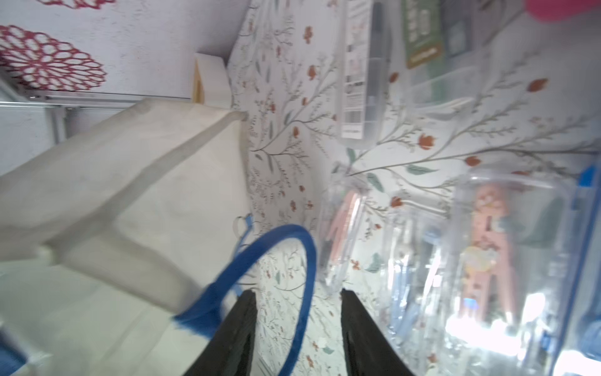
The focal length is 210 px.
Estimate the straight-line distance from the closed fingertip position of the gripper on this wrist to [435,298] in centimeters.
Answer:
13.5

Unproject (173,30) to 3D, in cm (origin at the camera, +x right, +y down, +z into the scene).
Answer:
(-25.4, -29.4, 42.8)

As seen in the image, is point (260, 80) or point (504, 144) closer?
point (504, 144)

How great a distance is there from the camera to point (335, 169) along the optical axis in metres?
0.242

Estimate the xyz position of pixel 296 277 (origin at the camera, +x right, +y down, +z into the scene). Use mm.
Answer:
(-3, 146, 355)

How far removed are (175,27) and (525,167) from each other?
562mm

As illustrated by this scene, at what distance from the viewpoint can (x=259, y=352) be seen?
1.975 ft

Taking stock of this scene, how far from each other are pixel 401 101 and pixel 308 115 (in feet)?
0.406

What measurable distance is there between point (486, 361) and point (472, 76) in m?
0.177

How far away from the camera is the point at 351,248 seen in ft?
0.776

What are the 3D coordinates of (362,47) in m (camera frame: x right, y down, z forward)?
(0.053, -0.103, 0.170)

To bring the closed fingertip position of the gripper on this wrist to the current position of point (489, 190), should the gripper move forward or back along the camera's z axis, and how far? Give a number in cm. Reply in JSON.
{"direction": "forward", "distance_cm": 3.5}

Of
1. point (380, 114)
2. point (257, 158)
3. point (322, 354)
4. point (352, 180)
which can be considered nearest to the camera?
point (380, 114)

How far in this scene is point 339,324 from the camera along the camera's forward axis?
0.276 metres

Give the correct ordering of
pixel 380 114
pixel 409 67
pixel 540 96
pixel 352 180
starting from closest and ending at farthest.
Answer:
pixel 540 96
pixel 409 67
pixel 380 114
pixel 352 180

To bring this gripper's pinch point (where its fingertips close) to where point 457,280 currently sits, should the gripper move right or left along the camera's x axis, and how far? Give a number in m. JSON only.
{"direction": "right", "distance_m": 0.115}

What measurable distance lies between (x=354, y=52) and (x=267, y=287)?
458mm

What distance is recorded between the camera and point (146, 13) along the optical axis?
38.2 cm

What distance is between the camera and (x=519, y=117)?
0.115m

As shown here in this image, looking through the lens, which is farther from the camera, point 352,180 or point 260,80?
point 260,80

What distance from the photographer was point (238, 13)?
1.386 feet

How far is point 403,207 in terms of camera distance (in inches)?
7.05

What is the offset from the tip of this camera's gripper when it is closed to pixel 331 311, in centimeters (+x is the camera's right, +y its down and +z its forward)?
(4.5, 11.0, 19.1)

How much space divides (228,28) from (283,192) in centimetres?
36.4

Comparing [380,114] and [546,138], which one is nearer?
[546,138]

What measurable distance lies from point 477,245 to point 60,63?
0.749 m

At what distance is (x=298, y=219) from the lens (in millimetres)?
325
